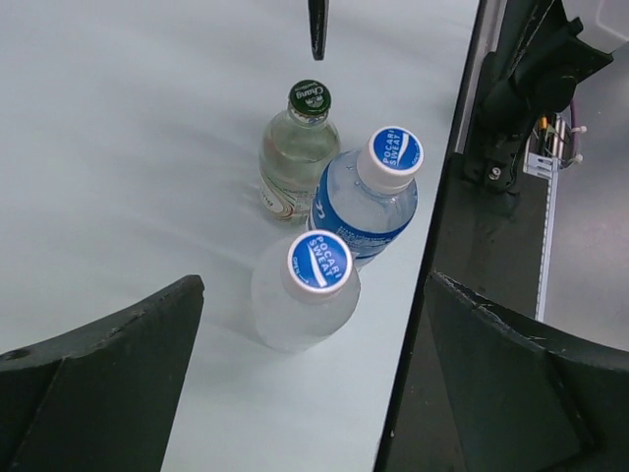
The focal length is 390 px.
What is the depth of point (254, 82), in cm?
44.4
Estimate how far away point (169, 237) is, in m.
0.372
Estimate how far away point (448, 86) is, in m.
0.484
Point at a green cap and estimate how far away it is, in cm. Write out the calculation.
Pixel: (311, 98)
Endpoints: (289, 98), (330, 98)
Size in pixels = 330 - 289 = 41 px
Physical size ≈ 2.6 cm
Distance = focal length · physical size / size in pixels = 390 · 2.6 / 41 = 24.7 cm
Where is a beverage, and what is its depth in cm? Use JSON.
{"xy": [300, 142], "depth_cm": 26.4}
